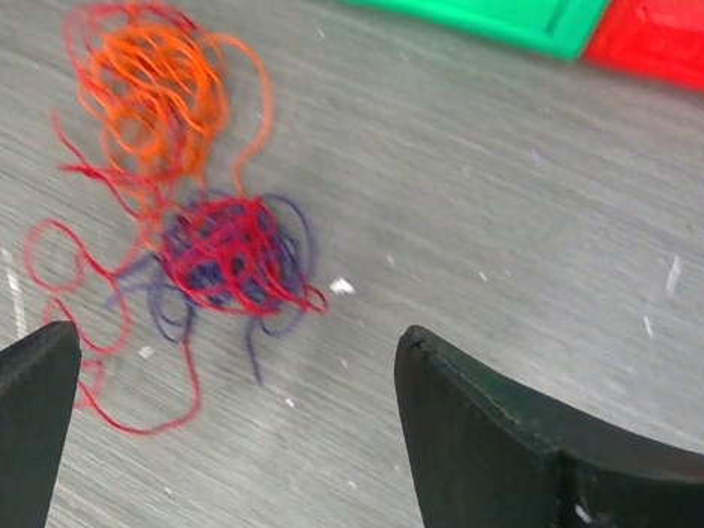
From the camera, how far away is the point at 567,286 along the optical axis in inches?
13.04

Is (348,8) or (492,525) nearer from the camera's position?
(492,525)

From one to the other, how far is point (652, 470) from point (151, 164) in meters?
0.30

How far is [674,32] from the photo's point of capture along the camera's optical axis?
0.29 meters

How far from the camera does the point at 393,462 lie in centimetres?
32.5

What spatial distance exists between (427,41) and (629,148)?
0.359 ft

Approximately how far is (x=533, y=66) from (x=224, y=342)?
206 mm

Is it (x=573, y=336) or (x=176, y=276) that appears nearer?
(x=176, y=276)

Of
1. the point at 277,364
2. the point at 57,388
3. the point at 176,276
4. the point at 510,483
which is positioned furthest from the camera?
the point at 277,364

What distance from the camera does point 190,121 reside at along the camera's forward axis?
0.32 metres

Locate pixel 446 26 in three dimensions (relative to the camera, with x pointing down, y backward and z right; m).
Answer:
(-0.120, -0.339, 0.046)

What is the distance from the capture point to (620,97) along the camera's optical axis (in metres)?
0.34

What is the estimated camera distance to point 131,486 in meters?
0.32

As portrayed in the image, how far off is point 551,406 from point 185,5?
31.1cm

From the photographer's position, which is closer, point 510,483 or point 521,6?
point 510,483

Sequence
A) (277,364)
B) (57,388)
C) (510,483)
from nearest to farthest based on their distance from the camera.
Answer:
(510,483) < (57,388) < (277,364)

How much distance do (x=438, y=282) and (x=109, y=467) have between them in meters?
0.19

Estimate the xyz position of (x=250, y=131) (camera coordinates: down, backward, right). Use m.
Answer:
(-0.069, -0.335, -0.053)

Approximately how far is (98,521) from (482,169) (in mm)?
266

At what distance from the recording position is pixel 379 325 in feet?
1.08

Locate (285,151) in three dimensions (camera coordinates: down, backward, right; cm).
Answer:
(-5.8, -33.5, -3.5)

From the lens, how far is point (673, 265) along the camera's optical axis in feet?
1.09

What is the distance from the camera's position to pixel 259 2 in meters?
0.34
